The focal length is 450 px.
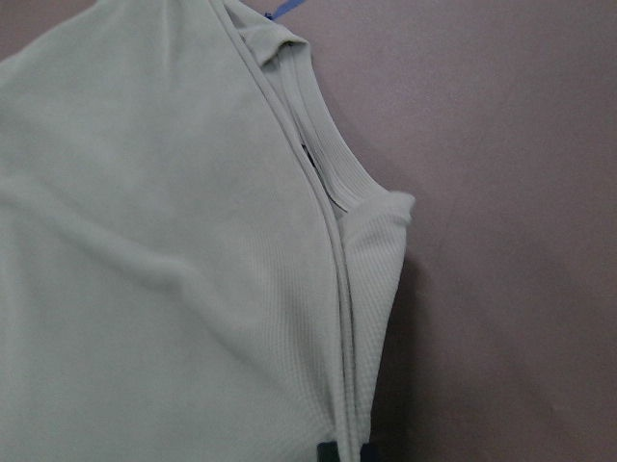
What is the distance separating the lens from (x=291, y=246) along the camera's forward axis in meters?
0.260

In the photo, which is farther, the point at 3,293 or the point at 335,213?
the point at 3,293

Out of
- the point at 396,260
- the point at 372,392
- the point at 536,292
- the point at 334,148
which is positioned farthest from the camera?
the point at 334,148

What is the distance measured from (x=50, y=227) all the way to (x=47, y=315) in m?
0.065

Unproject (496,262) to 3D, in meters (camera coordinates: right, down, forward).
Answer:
(0.103, 0.018, 0.244)

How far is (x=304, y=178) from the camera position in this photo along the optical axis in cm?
28.0

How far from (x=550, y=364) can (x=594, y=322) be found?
30 millimetres

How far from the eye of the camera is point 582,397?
213 millimetres

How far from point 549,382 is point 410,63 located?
0.211 meters

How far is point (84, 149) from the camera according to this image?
351 millimetres

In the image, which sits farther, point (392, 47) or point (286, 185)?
point (392, 47)

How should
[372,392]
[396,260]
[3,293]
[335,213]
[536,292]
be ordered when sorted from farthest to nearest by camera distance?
[3,293] > [335,213] > [536,292] > [396,260] > [372,392]

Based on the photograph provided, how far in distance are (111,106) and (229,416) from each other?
26.7 cm

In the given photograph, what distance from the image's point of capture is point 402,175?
27.7cm

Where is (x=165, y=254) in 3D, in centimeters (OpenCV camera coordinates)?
(-9.5, 1.6, 29.2)

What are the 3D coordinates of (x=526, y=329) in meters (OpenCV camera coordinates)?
(0.112, 0.052, 0.229)

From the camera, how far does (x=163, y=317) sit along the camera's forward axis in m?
0.279

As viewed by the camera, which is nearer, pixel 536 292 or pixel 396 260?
pixel 396 260

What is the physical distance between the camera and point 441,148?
0.275 metres

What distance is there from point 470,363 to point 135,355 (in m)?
0.199

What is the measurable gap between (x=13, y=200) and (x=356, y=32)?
0.293 metres

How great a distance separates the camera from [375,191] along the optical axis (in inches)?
10.70

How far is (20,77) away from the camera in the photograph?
1.352ft
